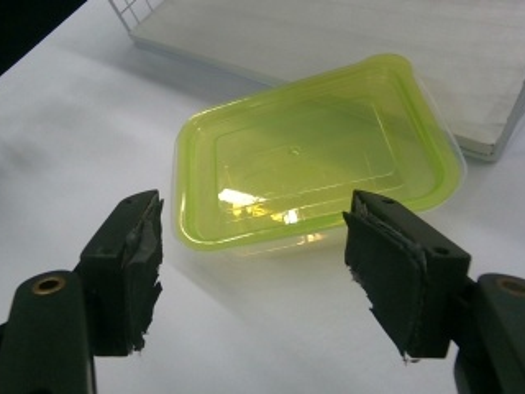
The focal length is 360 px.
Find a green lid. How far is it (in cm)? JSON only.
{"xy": [338, 133], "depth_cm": 23.2}
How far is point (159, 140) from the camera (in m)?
0.332
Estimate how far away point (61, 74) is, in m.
0.456
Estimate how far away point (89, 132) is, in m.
0.374
